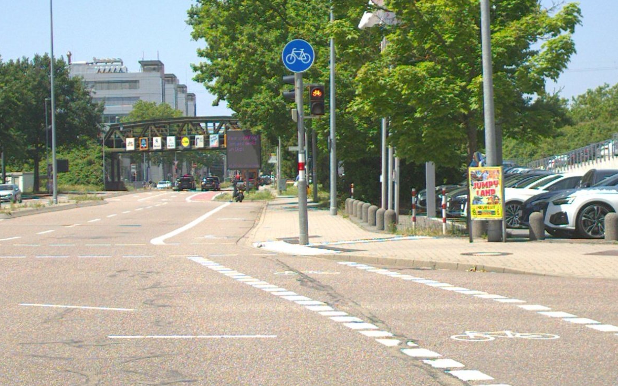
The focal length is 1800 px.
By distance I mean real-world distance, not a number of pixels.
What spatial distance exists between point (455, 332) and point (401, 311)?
2249 mm

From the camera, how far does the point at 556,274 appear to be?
2387cm

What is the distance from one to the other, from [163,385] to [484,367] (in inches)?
93.9

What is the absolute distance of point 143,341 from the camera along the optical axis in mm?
14827

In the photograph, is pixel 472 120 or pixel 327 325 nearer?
pixel 327 325

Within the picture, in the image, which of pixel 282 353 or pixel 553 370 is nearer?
pixel 553 370

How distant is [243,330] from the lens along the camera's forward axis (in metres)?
15.6

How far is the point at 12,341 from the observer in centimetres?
1483

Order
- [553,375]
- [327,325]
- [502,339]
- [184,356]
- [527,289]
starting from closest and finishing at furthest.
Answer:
[553,375], [184,356], [502,339], [327,325], [527,289]

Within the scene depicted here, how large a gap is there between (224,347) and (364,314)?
10.2 feet

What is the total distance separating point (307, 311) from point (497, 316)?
195 centimetres

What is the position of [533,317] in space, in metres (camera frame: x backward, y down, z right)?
(-16.66, 1.14, 2.07)

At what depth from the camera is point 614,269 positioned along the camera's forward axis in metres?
24.3

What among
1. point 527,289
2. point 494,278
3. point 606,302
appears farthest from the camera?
point 494,278

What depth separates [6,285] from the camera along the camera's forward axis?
21.9 metres

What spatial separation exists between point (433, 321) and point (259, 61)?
50958mm

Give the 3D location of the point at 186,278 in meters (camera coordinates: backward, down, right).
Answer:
(-23.07, 1.09, -1.57)

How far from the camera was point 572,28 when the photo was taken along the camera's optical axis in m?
32.6

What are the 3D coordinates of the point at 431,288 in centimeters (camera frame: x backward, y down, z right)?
(-2063, 109, 141)

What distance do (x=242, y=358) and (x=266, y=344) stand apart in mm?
952

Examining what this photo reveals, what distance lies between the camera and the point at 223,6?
68.4m

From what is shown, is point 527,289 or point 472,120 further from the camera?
point 472,120

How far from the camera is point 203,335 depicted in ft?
49.9
